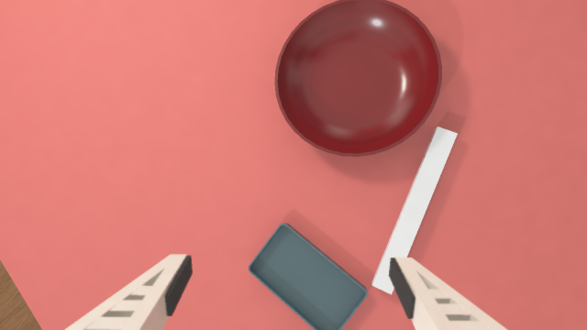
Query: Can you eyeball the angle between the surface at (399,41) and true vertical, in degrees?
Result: Approximately 53 deg.
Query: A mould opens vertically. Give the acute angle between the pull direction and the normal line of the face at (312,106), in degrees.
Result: Approximately 28 deg.
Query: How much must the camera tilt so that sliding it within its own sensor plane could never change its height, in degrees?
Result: Approximately 13 deg.
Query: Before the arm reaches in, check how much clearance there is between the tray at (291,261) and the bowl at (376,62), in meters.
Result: Approximately 0.08 metres.
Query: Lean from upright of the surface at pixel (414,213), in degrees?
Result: Approximately 90 deg.
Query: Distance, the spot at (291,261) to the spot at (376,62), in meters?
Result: Approximately 0.22 metres.
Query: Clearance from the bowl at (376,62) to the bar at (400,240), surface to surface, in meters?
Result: Approximately 0.02 metres.
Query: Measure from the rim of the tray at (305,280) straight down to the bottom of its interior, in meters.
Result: Approximately 0.01 metres.
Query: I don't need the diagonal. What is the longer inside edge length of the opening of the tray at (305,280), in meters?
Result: Approximately 0.10 metres.
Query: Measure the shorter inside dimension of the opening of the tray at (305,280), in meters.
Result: Approximately 0.06 metres.
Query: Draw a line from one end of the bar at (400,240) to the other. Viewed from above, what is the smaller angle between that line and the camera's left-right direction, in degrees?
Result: Approximately 67 deg.
